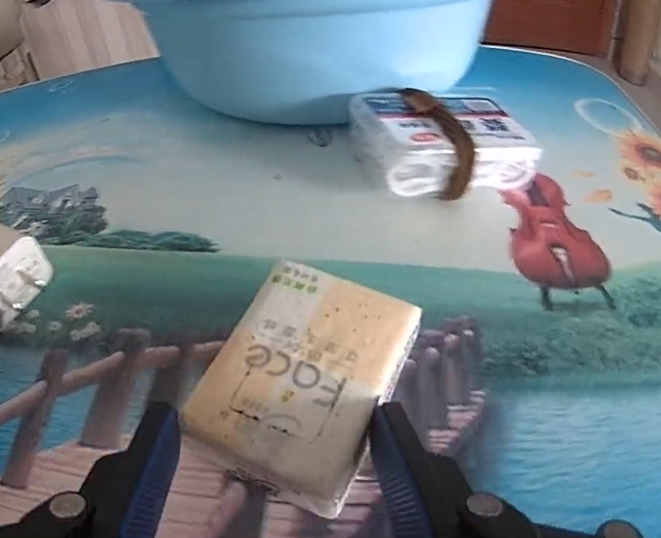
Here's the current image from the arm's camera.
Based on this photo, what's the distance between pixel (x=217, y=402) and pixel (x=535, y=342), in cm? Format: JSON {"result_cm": 10.6}
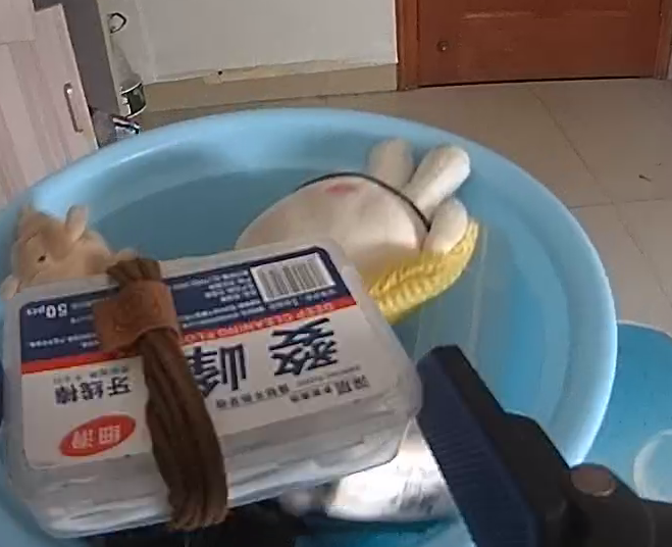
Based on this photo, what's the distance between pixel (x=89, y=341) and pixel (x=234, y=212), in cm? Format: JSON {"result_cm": 20.3}
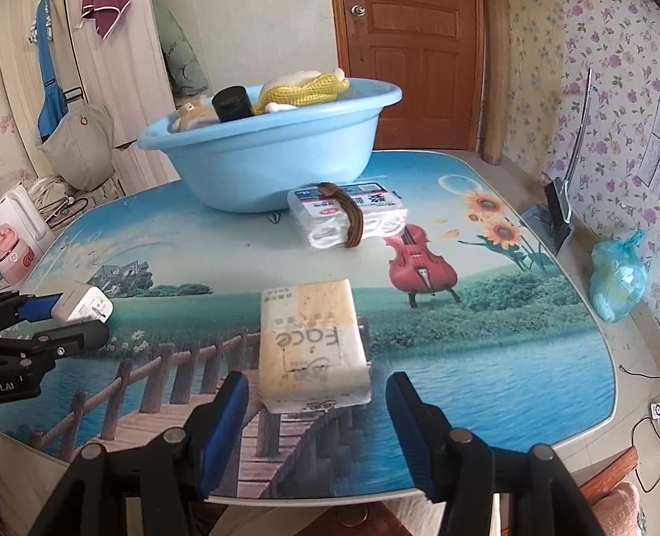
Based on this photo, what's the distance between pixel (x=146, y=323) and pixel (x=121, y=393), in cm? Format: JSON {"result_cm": 5.3}
